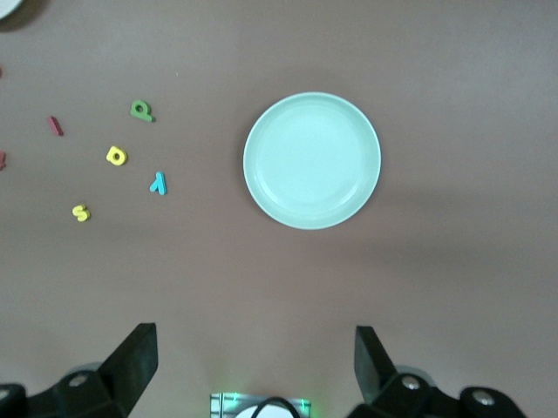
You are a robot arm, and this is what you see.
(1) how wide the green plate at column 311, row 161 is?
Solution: 19.9 cm
